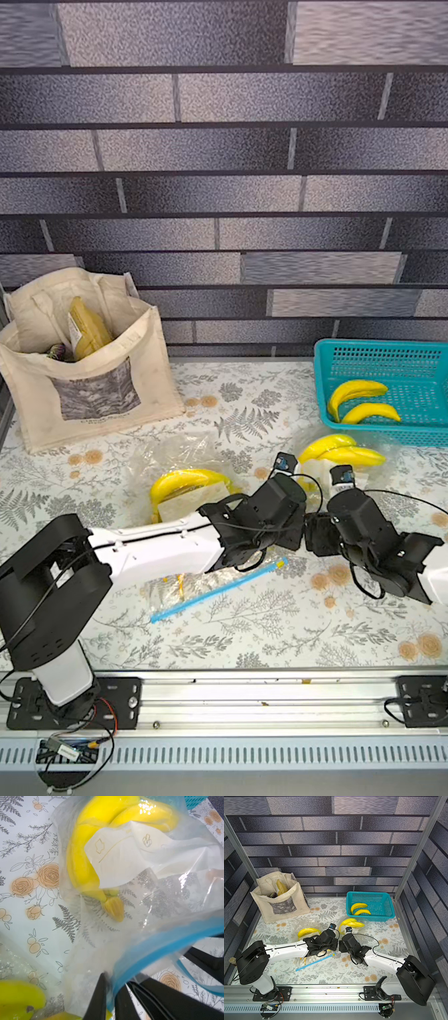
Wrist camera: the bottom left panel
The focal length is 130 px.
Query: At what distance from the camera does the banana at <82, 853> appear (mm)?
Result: 143 mm
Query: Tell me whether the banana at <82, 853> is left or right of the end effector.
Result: left
